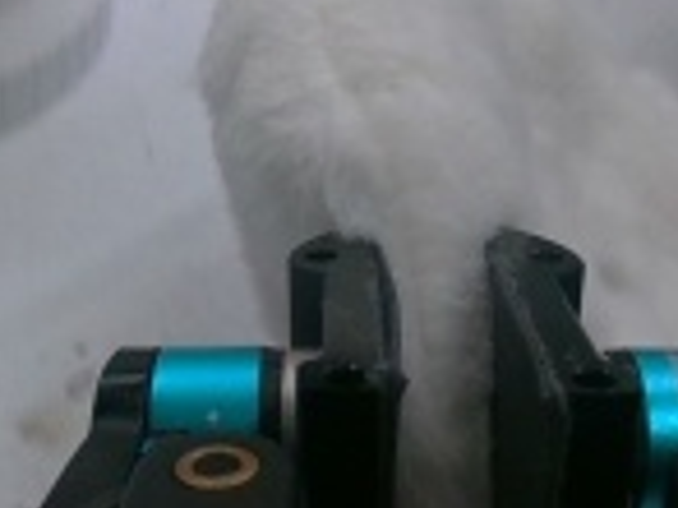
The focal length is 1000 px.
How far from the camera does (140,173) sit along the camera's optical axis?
0.227m

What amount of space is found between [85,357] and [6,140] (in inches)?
2.59

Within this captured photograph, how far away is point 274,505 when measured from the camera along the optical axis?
68 millimetres

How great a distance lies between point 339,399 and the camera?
8.1cm

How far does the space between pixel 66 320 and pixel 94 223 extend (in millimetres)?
29

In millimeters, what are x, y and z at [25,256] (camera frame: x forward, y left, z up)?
(200, 63, -1)

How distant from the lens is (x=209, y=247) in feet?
0.704

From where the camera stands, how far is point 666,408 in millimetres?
84

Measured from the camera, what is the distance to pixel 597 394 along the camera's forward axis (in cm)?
8.0

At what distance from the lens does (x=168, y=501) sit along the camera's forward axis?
0.069 meters

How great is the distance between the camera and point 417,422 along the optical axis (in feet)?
0.328

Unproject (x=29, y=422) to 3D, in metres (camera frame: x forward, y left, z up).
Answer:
(0.171, 0.053, -0.029)

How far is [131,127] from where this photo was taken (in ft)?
0.786

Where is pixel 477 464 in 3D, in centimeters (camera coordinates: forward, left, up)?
(10.0, -1.4, -2.1)
